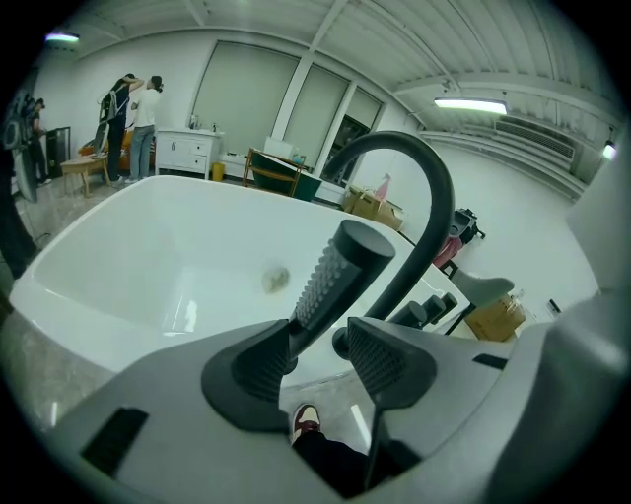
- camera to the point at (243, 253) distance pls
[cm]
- Roughly 72.3 cm from the viewpoint.
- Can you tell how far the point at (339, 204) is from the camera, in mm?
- 3378 mm, roughly.
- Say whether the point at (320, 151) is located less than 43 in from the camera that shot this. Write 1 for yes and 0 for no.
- 0
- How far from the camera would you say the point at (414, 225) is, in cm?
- Around 308.8 cm.
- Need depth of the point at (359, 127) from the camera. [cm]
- Its depth is about 248.0 cm.
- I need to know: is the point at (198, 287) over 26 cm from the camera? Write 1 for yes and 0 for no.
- 1
